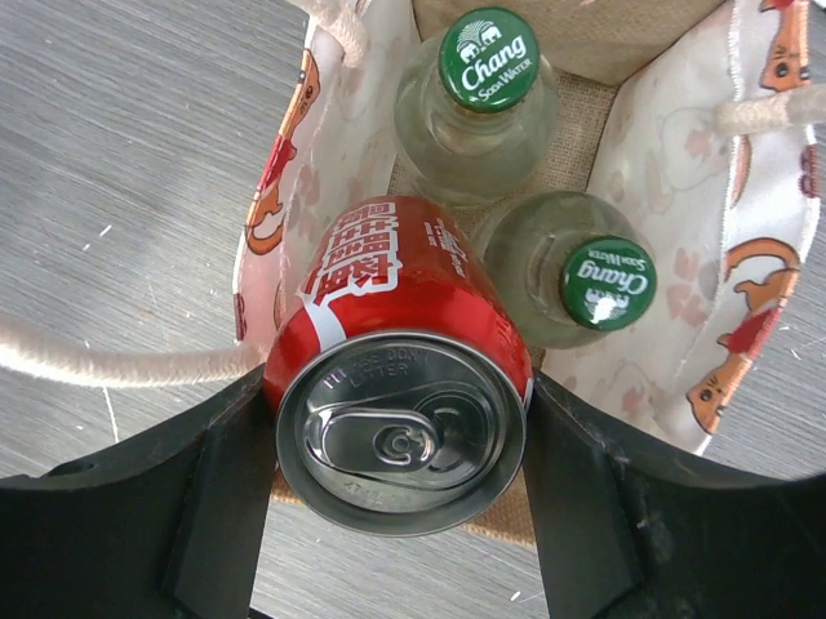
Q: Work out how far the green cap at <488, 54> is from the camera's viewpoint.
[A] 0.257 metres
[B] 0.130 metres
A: [B]
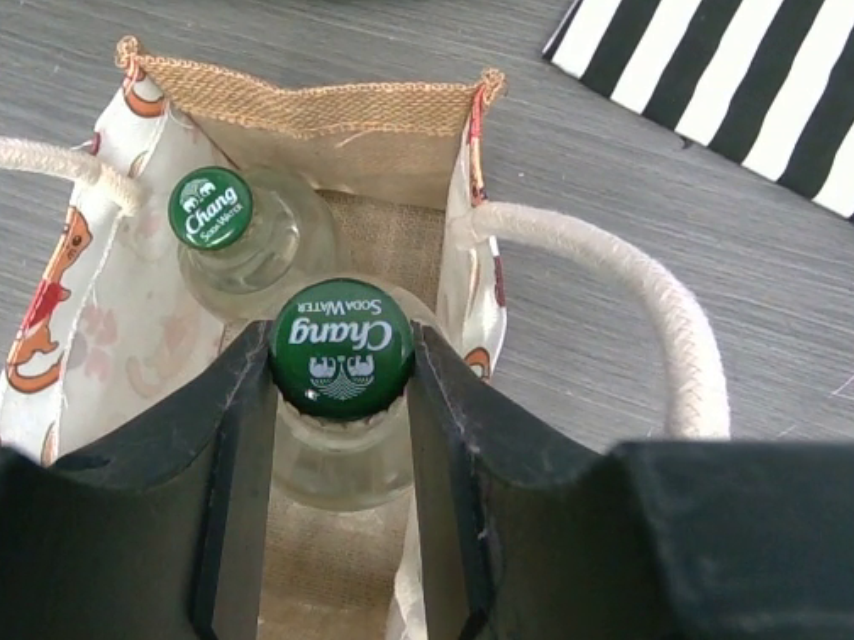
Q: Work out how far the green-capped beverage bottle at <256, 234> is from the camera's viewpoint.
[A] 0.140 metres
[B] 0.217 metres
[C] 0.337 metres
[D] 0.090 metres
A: [B]
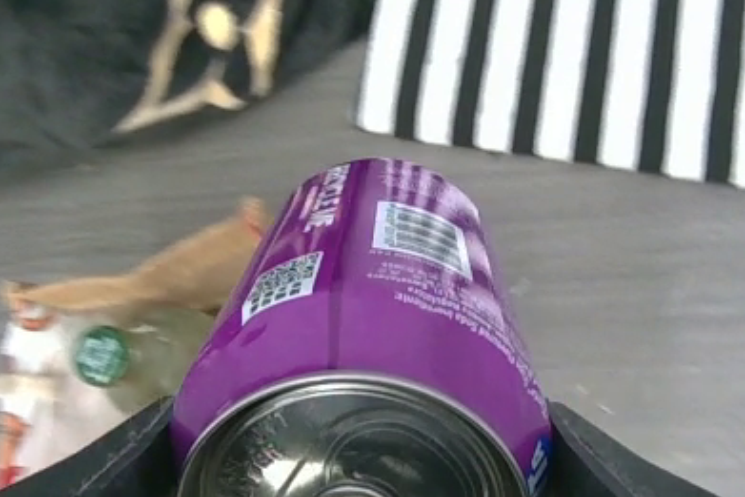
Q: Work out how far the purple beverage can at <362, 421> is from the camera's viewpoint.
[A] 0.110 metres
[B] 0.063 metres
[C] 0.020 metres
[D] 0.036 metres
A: [A]
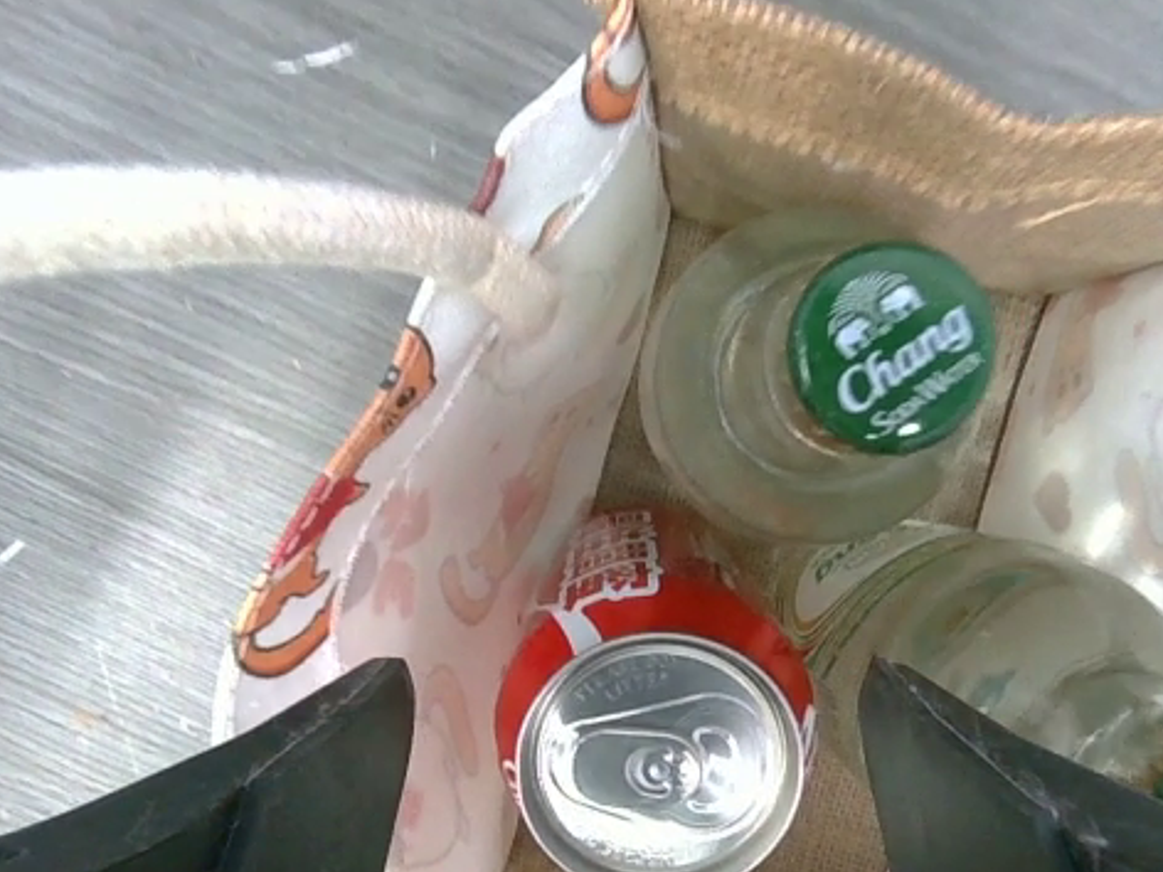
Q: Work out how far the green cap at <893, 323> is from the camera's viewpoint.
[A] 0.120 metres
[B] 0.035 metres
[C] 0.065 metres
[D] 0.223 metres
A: [A]
